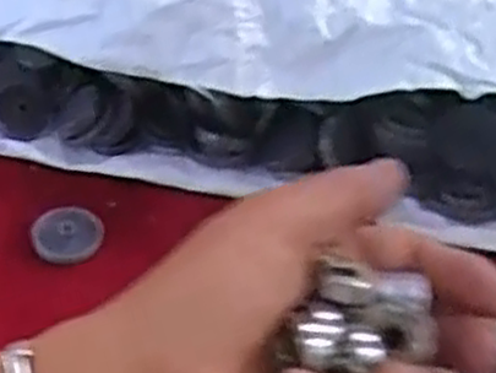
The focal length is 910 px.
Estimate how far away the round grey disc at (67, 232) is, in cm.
45.3
